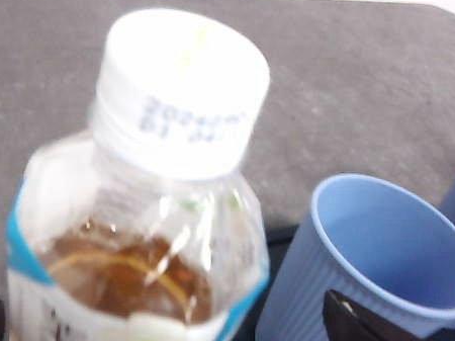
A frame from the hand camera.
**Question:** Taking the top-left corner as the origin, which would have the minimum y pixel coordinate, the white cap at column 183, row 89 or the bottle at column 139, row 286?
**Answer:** The white cap.

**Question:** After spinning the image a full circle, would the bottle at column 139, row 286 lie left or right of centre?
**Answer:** Left.

